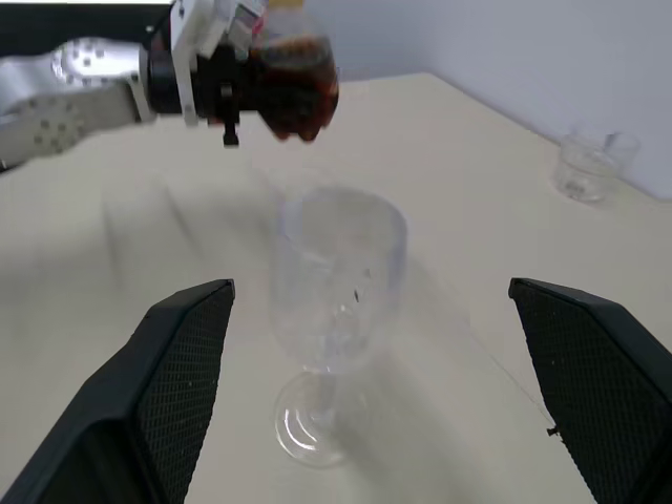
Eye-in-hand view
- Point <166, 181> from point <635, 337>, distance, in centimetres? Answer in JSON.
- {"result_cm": 50.5}
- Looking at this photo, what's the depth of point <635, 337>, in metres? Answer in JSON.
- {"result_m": 0.068}
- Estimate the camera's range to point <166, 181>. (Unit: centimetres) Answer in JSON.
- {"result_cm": 49.7}
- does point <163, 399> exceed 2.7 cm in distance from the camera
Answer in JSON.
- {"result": true}
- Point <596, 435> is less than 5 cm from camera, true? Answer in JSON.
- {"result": false}
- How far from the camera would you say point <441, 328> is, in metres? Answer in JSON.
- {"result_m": 0.353}
